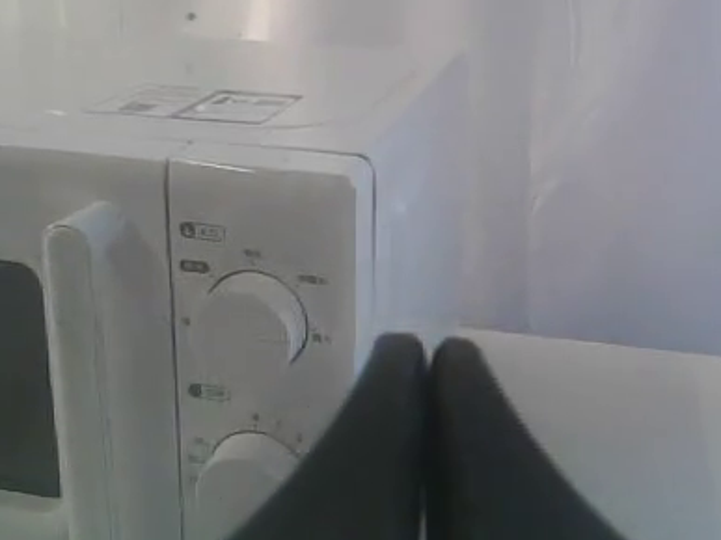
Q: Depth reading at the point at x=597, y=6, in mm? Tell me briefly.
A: Depth: 667mm.
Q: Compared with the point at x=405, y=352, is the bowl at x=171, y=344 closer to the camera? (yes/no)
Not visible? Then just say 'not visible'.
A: not visible
